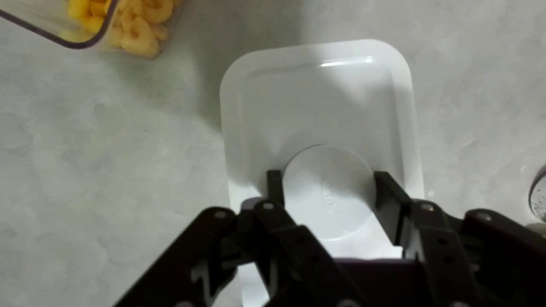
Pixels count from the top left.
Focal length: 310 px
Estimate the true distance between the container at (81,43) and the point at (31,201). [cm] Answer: 27.8 cm
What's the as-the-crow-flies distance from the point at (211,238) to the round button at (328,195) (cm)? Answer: 8.2 cm
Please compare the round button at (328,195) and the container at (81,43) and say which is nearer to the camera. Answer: the round button
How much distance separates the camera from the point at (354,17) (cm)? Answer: 34.9 cm
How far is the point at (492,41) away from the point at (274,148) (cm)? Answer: 33.7 cm
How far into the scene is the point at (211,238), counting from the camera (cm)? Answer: 10.3 cm
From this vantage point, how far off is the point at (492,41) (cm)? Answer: 36.3 cm
